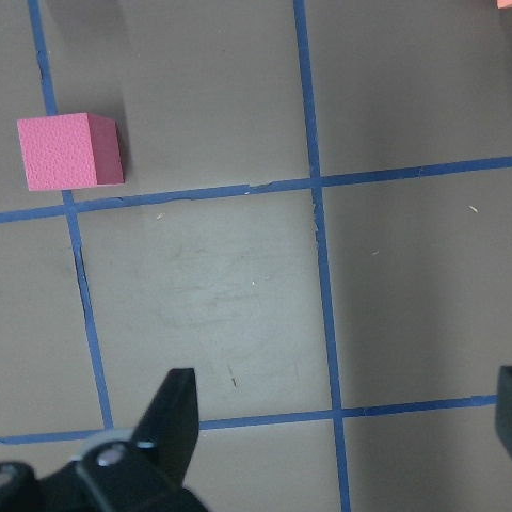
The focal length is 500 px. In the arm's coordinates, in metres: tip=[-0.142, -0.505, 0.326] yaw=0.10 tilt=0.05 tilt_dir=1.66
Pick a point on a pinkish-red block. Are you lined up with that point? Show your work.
Pinkish-red block: pixel (70, 149)
Going straight down, the gripper lands at: (330, 241)
Error right in the picture ~ -0.214 m
Error up in the picture ~ 0.089 m
Picture right, in the arm's axes = (cos(yaw), sin(yaw)) = (cos(0.10), sin(0.10)) = (0.995, 0.100)
Picture up, in the arm's axes = (-sin(yaw), cos(yaw)) = (-0.100, 0.995)
Move = error right * picture right + error up * picture up = -0.214 * (0.995, 0.100) + 0.089 * (-0.100, 0.995) = (-0.222, 0.067) m
New position = tip + move = (-0.142, -0.505) + (-0.222, 0.067) = (-0.364, -0.438) m
Length of the move = sqrt((-0.222)**2 + 0.067**2) = 0.232 m
Lined up (within 0.02 m)? 0.232 >= 0.02, so no
